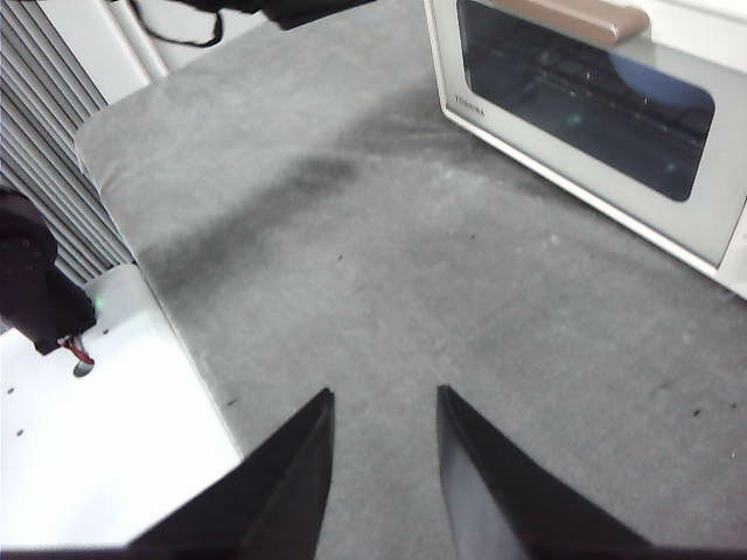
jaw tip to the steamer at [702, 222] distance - 310 millimetres
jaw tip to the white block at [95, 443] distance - 387 millimetres
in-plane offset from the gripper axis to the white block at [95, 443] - left by 228 millimetres; down by 202 millimetres
